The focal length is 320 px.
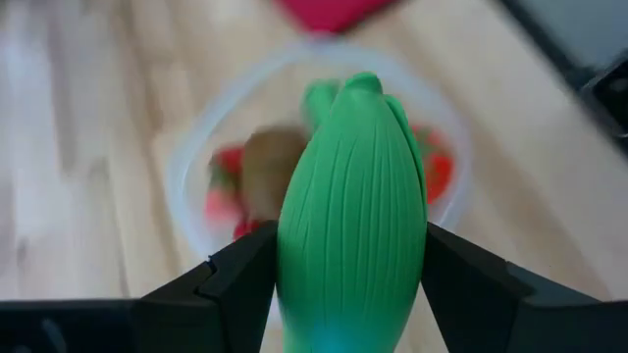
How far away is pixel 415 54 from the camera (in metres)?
0.31

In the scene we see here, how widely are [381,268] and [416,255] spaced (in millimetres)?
12

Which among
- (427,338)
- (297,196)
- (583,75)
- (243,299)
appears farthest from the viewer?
(583,75)

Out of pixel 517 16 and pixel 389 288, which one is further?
pixel 517 16

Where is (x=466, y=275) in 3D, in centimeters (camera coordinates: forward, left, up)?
(7.4, -3.5, -2.2)

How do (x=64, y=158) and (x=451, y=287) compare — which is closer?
(x=451, y=287)

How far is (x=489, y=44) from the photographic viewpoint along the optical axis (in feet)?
1.01

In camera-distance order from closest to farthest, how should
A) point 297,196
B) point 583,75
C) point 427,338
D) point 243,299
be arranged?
point 243,299 < point 297,196 < point 427,338 < point 583,75

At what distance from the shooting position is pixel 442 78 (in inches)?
11.81

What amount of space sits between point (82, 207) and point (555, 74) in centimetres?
45.5

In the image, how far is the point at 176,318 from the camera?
0.144 feet

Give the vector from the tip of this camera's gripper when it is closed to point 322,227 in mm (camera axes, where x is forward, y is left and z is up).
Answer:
(-24, 9, 6)

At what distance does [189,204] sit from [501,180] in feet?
0.88

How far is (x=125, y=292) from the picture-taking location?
0.862 feet

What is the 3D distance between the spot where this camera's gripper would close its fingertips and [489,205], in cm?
19.3

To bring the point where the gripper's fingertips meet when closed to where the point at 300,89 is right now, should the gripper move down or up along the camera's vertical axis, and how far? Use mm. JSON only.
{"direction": "up", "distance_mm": 108}

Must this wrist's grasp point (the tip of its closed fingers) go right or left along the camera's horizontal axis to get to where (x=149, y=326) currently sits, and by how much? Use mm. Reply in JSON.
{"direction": "left", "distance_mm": 30}

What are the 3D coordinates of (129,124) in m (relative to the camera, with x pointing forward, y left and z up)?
(0.329, 0.196, 0.058)

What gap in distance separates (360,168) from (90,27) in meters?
0.47

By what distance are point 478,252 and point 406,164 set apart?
1.17 inches

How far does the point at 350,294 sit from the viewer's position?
0.09m

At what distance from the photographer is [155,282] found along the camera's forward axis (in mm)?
263

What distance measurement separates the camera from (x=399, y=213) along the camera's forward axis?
0.09m

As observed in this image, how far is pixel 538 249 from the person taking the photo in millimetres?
237

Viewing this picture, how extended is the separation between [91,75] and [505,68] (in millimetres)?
444

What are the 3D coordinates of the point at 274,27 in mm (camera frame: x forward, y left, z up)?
(357, 48, 172)

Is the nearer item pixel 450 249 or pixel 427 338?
pixel 450 249
